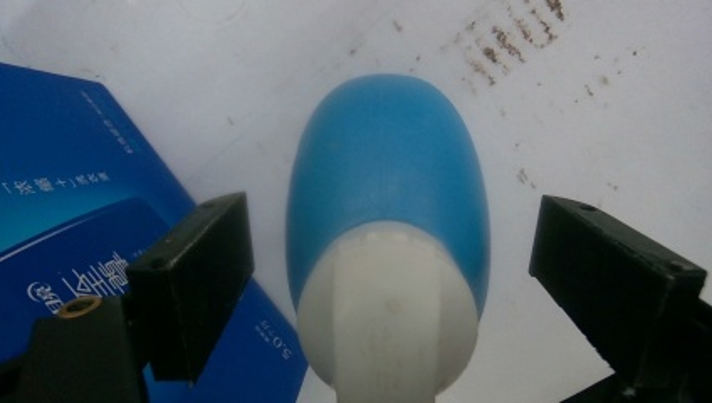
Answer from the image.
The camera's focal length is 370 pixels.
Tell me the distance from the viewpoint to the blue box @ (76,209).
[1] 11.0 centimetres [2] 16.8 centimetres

[2] 16.8 centimetres

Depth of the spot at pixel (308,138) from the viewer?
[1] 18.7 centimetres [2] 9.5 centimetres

[2] 9.5 centimetres

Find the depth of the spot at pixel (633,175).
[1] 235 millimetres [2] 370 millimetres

[1] 235 millimetres

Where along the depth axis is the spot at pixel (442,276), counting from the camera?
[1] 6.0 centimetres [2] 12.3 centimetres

[1] 6.0 centimetres

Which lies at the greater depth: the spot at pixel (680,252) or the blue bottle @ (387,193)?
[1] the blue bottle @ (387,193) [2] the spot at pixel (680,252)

[2] the spot at pixel (680,252)

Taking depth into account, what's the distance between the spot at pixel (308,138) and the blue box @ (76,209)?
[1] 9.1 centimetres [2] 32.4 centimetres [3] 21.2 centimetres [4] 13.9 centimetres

[4] 13.9 centimetres

